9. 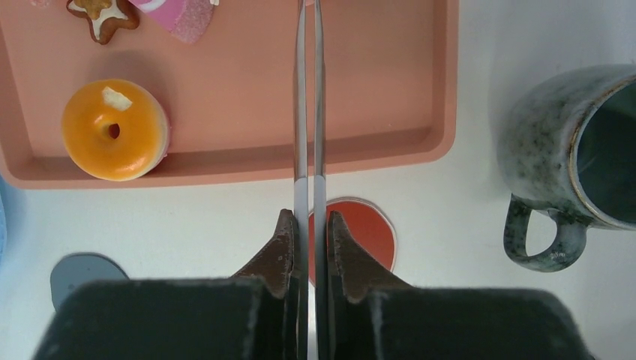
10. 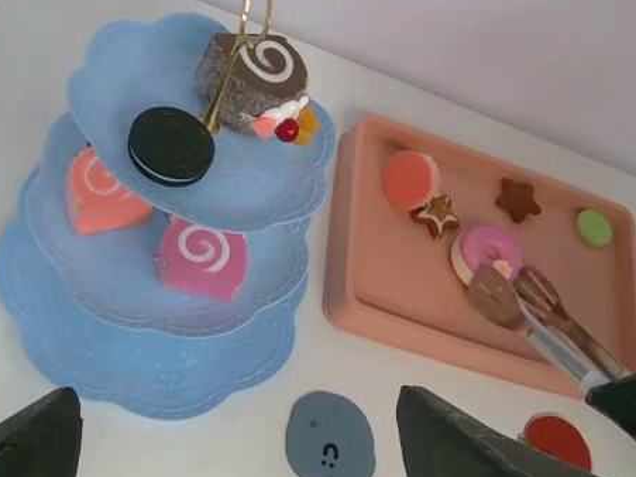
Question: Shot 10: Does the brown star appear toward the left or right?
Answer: right

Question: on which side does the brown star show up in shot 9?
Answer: left

